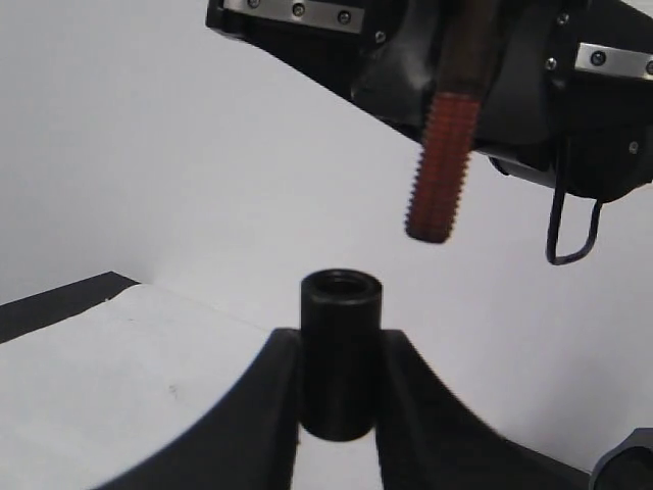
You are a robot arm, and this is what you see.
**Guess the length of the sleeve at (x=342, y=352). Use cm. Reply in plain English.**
A ruler laid along the sleeve at (x=342, y=352) would read about 3.6 cm.

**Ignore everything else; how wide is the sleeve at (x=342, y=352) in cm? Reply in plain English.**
The sleeve at (x=342, y=352) measures 1.7 cm across.

